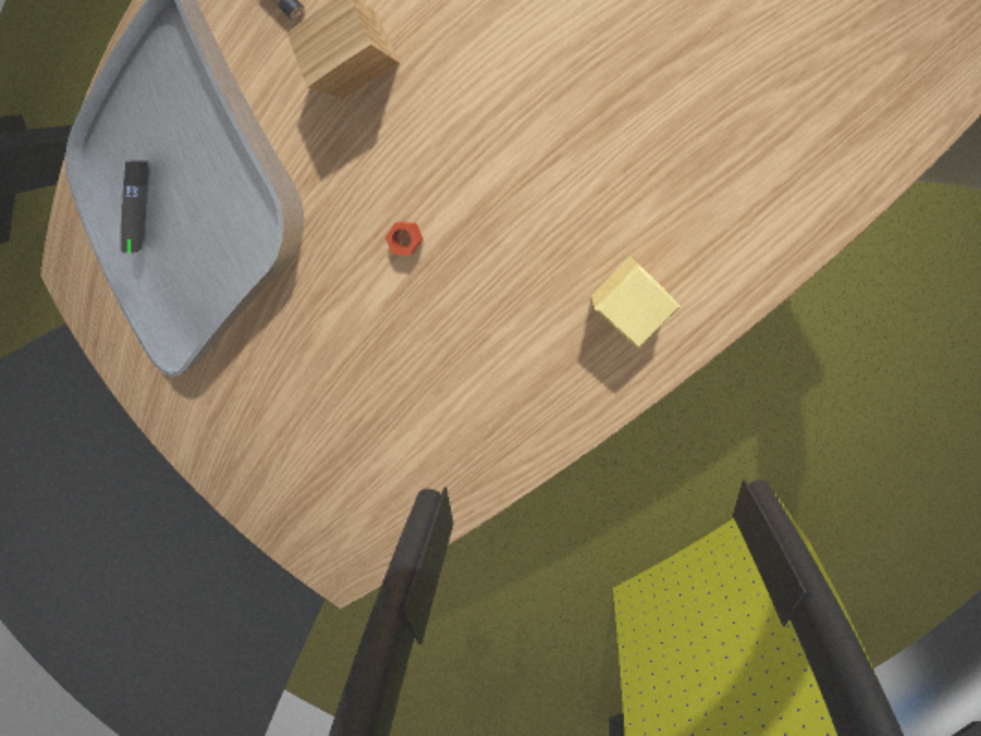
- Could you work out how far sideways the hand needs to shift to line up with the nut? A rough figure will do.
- 9 cm left
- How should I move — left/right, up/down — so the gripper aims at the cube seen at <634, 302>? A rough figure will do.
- 2 cm right and 3 cm up
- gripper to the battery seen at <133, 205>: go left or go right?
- Left
